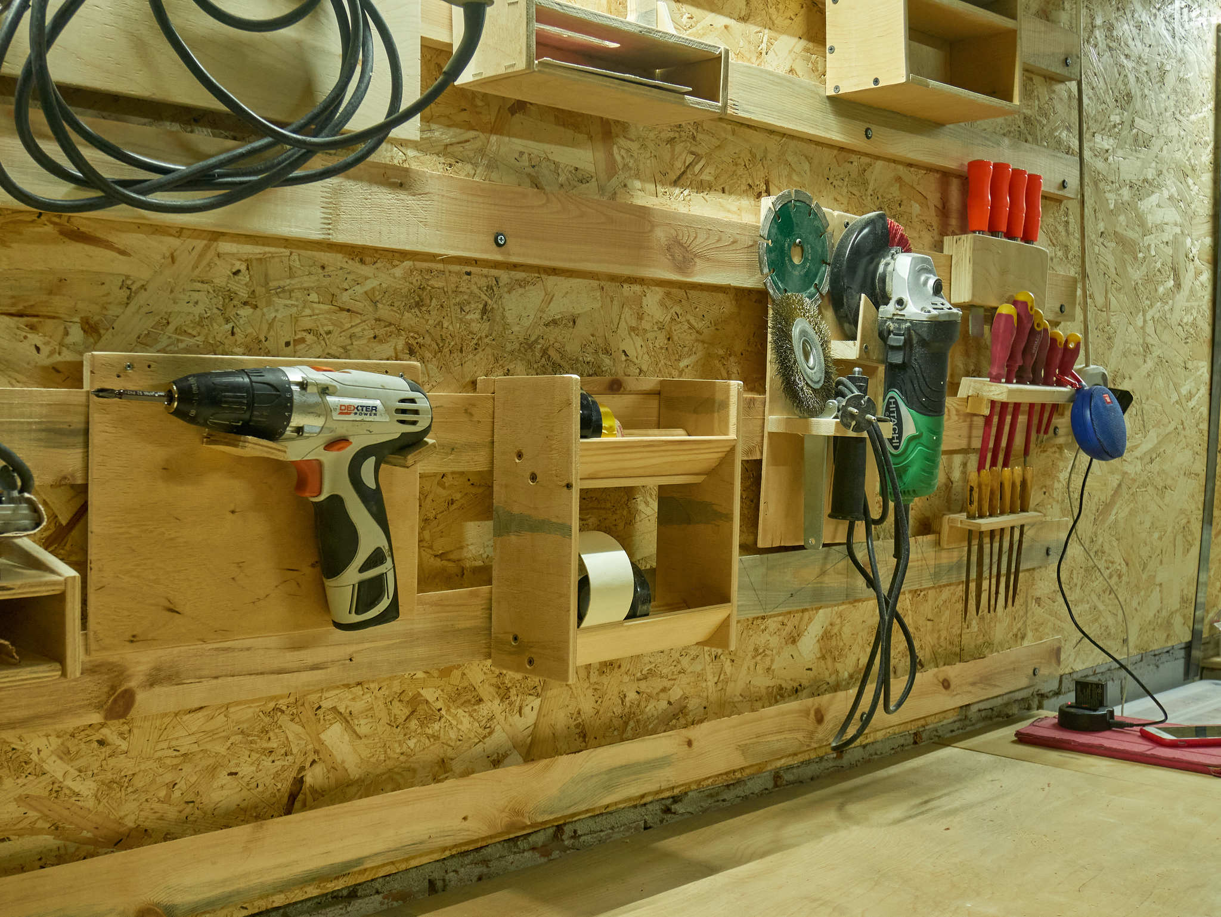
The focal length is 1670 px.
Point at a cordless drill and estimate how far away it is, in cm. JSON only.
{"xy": [322, 459], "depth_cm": 121.6}
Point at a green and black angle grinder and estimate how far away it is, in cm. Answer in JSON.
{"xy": [901, 341], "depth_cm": 160.1}
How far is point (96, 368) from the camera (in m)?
1.176
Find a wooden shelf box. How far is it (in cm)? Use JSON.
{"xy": [626, 462], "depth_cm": 134.5}
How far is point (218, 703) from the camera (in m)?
1.250
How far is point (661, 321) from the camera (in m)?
1.511
